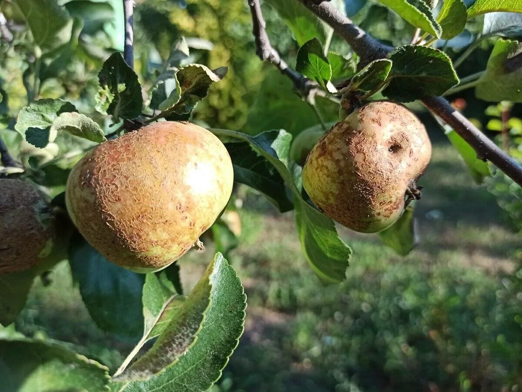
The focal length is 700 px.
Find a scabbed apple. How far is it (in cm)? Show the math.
Position in the image: (150, 193)
Edge pixels: (80, 231), (227, 153)
Size in pixels = sqrt((227 - 80)^2 + (231 - 153)^2) = 166 px
Actual size: about 6.1 cm
Depth = focal length * actual size / size in pixels = 700 * 6.1 / 166 = 25.7 cm
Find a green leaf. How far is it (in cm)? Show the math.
Position in the image: (309, 219)
Edge pixels: (258, 135), (342, 279)
Size in pixels = sqrt((342 - 258)^2 + (279 - 135)^2) = 167 px
Actual size: about 7.3 cm
Depth = focal length * actual size / size in pixels = 700 * 7.3 / 167 = 30.6 cm
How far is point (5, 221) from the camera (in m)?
0.293
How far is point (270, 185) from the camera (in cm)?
32.4
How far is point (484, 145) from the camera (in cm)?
27.0
